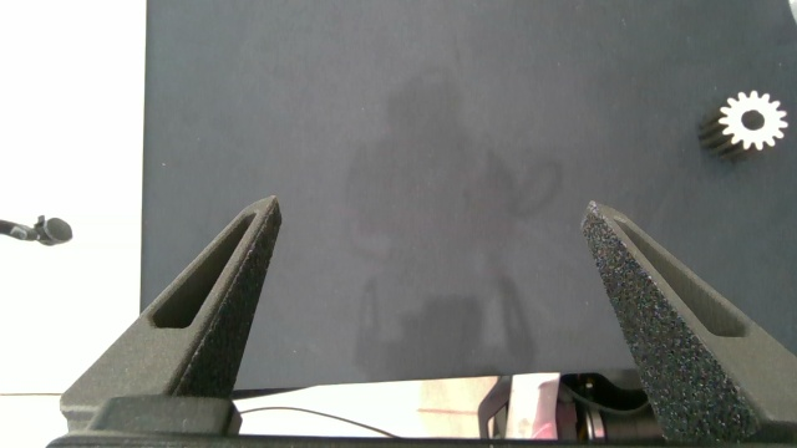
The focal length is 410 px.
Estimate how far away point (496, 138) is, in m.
0.320
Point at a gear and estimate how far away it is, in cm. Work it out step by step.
Position in the image: (745, 125)
Opposite edges: (734, 98), (750, 152)
Size in pixels = √((750 - 734)² + (152 - 98)²) = 56 px
Physical size ≈ 3.9 cm
Depth = focal length × physical size / size in pixels = 410 × 3.9 / 56 = 28.6 cm
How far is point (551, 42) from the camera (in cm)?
32.6
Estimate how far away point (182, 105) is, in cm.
35.4
